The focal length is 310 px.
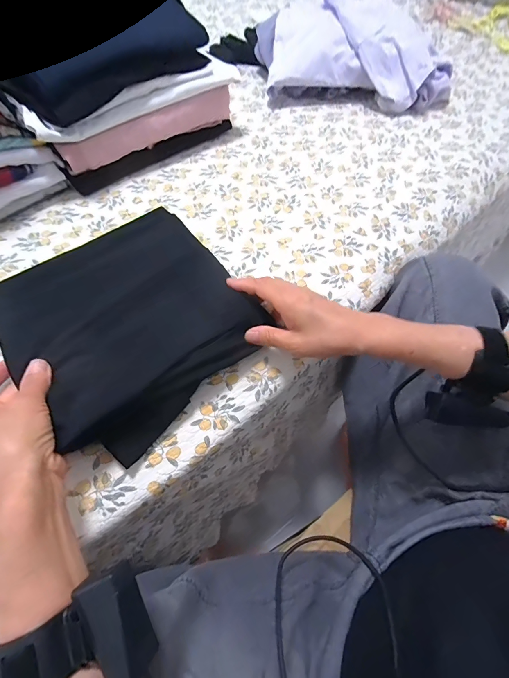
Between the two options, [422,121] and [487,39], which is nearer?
[422,121]

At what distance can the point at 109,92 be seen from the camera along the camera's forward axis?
44.5 centimetres

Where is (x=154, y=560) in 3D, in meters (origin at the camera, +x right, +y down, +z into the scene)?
(-0.121, 0.268, 0.386)

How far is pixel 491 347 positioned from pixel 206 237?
0.366 m

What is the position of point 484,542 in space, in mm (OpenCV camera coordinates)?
(239, 212, 321)

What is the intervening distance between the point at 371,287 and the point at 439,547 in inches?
12.19

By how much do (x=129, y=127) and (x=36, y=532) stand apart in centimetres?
51.0

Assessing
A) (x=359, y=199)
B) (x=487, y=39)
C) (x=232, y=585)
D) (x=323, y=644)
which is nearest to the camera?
(x=323, y=644)

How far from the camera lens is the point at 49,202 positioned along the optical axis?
0.480 metres

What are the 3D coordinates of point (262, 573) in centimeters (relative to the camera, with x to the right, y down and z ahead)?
(1.0, 28.7, 38.7)

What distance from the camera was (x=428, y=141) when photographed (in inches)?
22.74

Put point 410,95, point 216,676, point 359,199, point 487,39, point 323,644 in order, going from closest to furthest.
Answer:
point 216,676 < point 323,644 < point 359,199 < point 410,95 < point 487,39

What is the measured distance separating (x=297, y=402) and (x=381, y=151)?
1.558 ft

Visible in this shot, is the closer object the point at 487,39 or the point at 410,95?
the point at 410,95

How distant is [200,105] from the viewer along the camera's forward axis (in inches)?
19.90

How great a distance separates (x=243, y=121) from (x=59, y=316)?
0.511 m

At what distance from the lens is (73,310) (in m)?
0.339

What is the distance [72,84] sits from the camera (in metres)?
0.417

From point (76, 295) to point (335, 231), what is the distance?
349mm

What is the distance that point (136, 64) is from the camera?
0.449 metres

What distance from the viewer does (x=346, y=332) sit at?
0.299m

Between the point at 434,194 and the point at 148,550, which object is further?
the point at 434,194

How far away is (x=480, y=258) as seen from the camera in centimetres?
92.3
